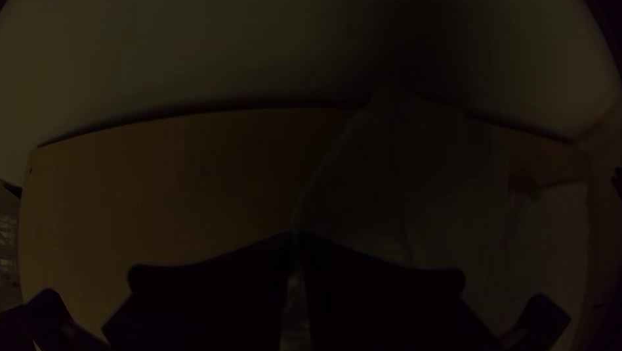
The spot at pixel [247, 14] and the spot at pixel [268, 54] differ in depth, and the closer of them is the spot at pixel [247, 14].
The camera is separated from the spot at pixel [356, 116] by 147 mm.
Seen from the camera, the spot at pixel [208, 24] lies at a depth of 103 mm.
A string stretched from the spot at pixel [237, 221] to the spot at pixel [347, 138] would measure 85 mm.
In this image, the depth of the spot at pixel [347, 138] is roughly 141 mm.
